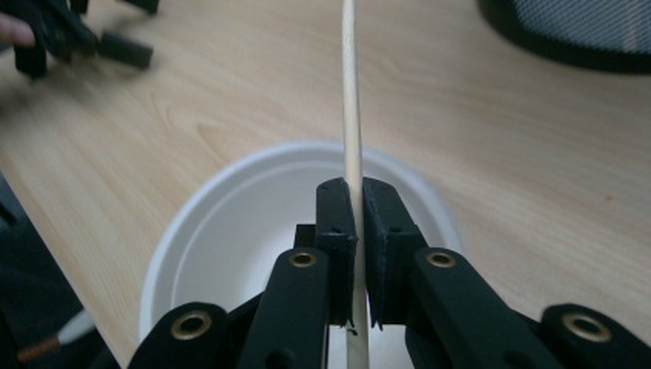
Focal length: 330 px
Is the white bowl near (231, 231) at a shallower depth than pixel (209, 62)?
Yes
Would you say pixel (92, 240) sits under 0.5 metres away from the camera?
Yes
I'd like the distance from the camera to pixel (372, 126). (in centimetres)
22.3 centimetres
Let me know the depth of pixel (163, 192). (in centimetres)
23.1 centimetres
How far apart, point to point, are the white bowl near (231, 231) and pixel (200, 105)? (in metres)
0.141 metres
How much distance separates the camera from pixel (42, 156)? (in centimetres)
28.1 centimetres
